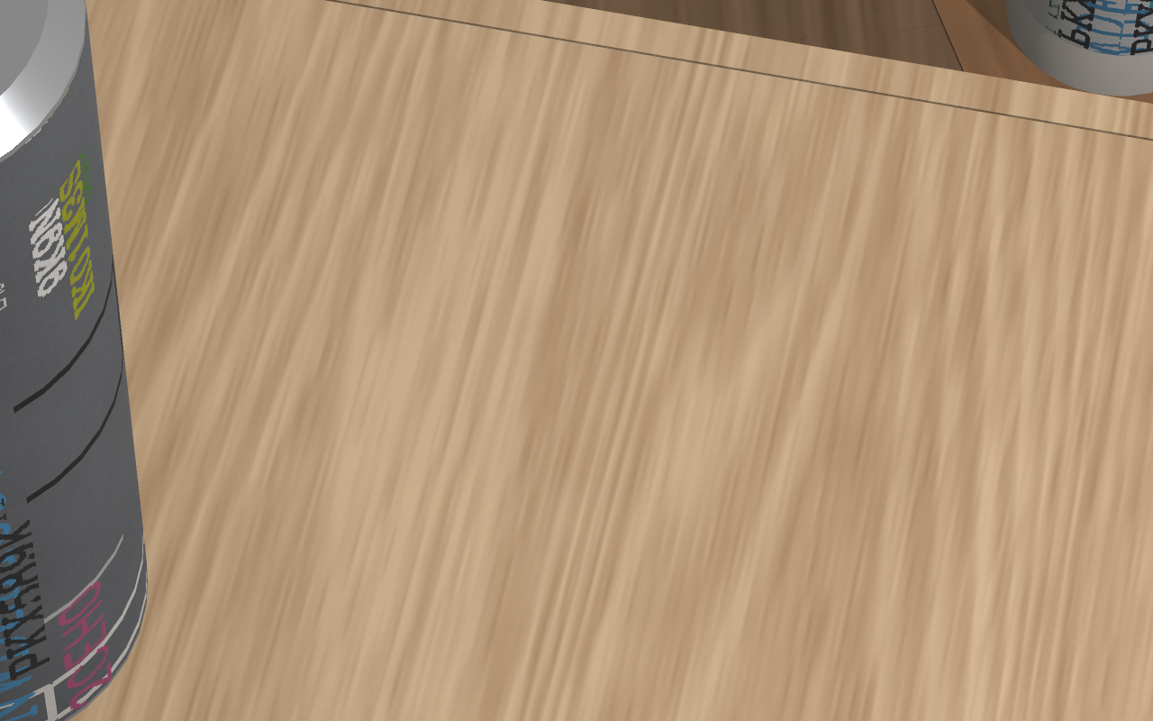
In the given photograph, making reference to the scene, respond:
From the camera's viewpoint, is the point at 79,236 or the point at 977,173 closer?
the point at 79,236

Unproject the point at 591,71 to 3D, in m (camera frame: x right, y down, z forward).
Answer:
(0.002, -0.043, 0.738)

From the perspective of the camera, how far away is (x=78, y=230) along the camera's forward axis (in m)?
0.59

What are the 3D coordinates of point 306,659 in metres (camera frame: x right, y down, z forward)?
(-0.037, 0.041, 0.679)

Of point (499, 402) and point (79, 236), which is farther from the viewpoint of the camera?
point (499, 402)

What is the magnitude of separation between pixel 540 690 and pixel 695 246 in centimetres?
7.9

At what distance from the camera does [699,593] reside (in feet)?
2.25

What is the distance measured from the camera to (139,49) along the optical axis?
2.425 ft

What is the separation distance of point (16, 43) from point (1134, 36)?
0.57 metres

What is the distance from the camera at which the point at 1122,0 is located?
1097 millimetres

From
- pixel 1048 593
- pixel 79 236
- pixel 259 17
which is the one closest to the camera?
pixel 79 236

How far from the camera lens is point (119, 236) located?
719 millimetres

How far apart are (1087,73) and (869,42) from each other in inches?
2.03

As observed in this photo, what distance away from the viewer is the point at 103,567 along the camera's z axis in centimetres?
64.9

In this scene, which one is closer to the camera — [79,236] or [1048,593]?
[79,236]

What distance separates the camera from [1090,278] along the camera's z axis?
2.353 feet

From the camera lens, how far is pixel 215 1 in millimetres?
745

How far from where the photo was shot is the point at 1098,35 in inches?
43.65

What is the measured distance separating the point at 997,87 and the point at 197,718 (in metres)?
0.16

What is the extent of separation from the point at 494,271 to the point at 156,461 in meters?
0.06

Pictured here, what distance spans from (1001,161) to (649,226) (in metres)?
0.05

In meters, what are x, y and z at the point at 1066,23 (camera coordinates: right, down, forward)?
(0.111, -0.076, 1.110)

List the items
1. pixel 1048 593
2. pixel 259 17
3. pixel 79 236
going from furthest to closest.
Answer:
pixel 259 17
pixel 1048 593
pixel 79 236
